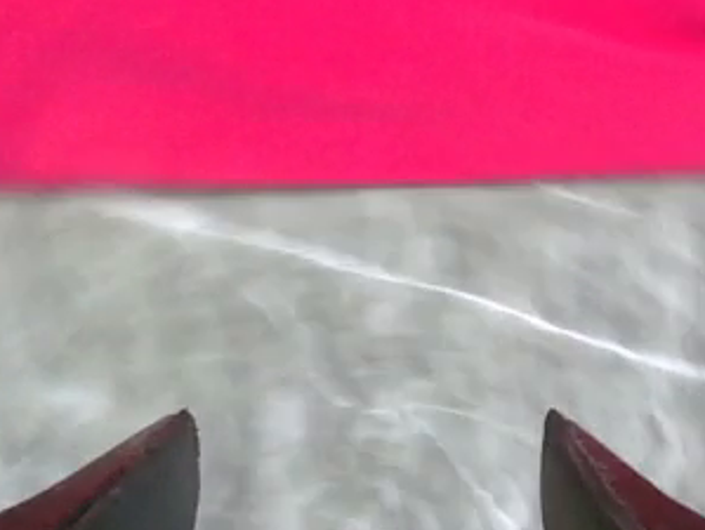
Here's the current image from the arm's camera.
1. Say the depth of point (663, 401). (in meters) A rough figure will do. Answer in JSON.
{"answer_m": 0.31}
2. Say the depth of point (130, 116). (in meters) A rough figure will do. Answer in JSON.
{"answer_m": 0.23}
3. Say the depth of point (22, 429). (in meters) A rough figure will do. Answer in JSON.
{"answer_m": 0.23}
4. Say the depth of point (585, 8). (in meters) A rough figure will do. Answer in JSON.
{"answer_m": 0.27}
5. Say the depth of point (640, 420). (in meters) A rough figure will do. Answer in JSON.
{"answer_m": 0.30}
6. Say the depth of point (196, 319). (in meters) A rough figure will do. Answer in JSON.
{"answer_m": 0.25}
